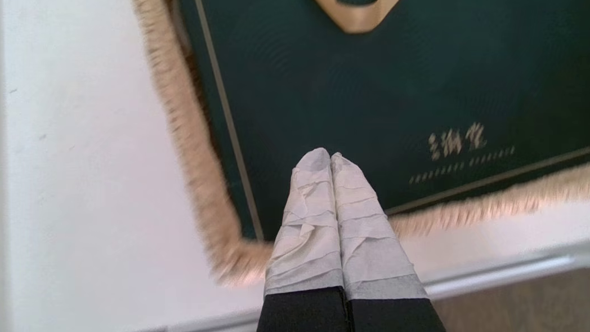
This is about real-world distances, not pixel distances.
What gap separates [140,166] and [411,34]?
21.7 centimetres

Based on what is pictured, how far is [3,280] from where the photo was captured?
21.5 centimetres

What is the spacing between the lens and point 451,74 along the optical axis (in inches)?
10.34

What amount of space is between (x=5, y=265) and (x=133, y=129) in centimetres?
11.7

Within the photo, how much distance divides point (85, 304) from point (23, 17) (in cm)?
22.0

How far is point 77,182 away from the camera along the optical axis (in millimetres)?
257

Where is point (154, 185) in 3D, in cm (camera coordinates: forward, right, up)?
(26.2, -10.1, -1.4)

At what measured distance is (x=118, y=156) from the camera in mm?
265

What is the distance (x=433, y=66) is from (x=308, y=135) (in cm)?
10.4

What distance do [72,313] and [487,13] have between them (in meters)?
0.355

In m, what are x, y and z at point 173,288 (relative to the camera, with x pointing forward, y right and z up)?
(0.246, -0.083, -0.084)

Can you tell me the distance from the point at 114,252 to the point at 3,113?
0.121m

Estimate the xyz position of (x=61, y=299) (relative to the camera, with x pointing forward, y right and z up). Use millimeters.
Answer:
(235, -154, -88)

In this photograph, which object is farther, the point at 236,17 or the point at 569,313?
the point at 569,313

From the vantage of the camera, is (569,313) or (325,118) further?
(569,313)

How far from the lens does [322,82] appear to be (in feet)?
0.837

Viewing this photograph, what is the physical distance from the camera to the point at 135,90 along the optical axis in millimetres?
278

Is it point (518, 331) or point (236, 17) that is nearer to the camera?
point (236, 17)

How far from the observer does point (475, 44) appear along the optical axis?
10.52 inches

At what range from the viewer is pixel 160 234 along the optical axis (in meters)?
0.254

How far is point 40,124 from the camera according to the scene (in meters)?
0.264
